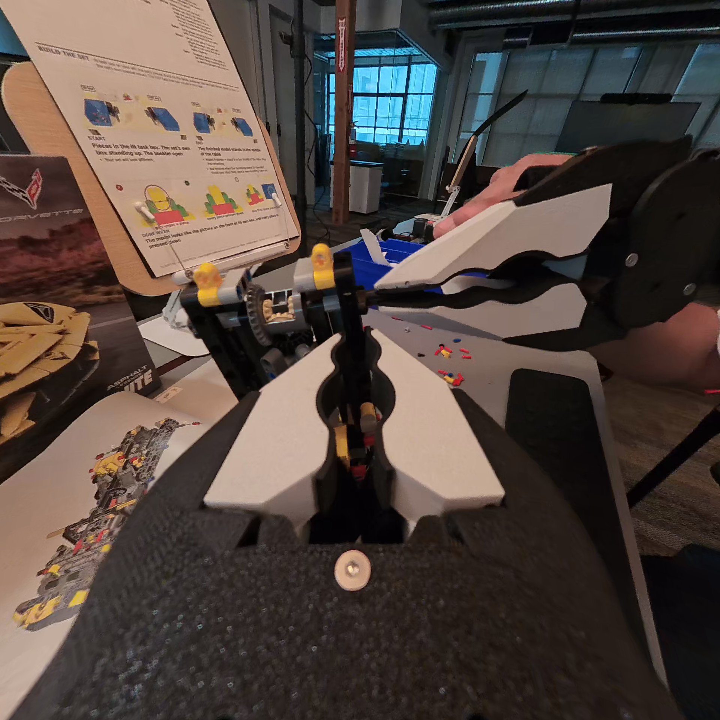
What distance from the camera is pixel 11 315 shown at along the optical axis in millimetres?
259

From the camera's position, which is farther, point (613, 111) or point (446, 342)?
point (613, 111)

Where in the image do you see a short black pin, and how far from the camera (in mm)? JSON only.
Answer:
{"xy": [365, 300], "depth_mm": 134}

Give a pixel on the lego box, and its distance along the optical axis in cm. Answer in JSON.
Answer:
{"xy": [58, 292], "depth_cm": 28.5}

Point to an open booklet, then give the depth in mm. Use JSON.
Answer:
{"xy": [78, 487], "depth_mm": 276}

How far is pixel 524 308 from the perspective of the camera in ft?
0.47

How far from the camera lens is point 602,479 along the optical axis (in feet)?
1.01

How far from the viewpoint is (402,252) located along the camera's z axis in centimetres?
76.1

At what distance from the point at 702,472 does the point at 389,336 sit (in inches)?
62.36

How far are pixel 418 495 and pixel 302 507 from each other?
2.6 cm

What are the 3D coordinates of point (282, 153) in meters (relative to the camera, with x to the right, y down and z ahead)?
(-1.232, -3.301, 4.830)

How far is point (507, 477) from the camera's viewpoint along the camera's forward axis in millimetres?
69

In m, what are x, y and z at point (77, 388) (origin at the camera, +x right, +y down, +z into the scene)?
(-0.298, 0.030, 0.318)

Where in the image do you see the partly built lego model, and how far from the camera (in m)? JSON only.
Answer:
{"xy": [272, 308], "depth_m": 0.137}

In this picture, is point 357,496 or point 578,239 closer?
point 578,239

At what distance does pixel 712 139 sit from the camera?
16.069 feet

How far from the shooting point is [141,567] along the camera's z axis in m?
0.05

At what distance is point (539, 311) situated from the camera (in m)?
0.14

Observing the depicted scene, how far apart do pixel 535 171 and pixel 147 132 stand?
0.46 meters

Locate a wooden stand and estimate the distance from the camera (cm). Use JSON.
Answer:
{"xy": [47, 123], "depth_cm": 30.1}

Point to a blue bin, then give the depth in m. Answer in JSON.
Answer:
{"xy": [374, 257], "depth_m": 0.588}

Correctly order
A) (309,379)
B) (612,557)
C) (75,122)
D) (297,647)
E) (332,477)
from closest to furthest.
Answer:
1. (297,647)
2. (332,477)
3. (309,379)
4. (612,557)
5. (75,122)

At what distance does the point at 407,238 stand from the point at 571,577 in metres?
1.27
